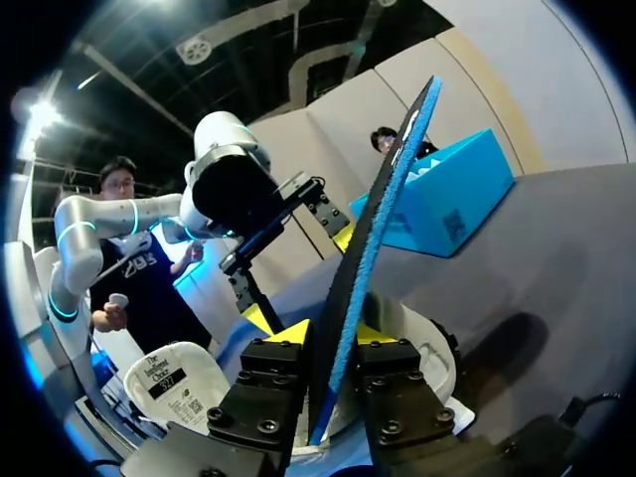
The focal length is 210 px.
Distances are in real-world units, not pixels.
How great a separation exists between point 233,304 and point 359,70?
553.3cm

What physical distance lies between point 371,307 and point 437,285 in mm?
196

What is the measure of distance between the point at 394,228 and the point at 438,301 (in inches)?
9.05

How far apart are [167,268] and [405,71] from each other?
239.9 cm

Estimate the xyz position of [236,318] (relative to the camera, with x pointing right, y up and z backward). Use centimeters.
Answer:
(-93.9, -72.8, -181.5)

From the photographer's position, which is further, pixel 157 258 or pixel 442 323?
pixel 157 258

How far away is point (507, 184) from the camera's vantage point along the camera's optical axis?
33.1 cm

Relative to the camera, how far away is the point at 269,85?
142.97 inches

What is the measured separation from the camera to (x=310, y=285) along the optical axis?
2.150 feet

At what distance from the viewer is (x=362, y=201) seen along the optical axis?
51.7 cm

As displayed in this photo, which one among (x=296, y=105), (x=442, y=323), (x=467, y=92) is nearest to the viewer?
(x=442, y=323)

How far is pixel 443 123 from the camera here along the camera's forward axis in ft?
4.871

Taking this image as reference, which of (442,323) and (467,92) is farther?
(467,92)

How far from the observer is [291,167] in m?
1.619

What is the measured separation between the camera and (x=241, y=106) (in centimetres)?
382.8

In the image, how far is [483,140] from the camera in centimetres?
31.2

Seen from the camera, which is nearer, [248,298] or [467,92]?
[248,298]

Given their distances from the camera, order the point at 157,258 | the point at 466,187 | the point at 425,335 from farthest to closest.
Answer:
the point at 157,258, the point at 466,187, the point at 425,335

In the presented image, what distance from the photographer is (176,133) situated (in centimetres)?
317.0

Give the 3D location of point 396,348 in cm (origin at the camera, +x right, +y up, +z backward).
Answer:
(2.8, -4.5, -8.0)

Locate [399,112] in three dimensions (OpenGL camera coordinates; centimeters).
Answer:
(63.6, 122.6, -159.7)

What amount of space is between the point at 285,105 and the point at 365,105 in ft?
12.975

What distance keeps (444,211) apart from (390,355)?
0.291 m
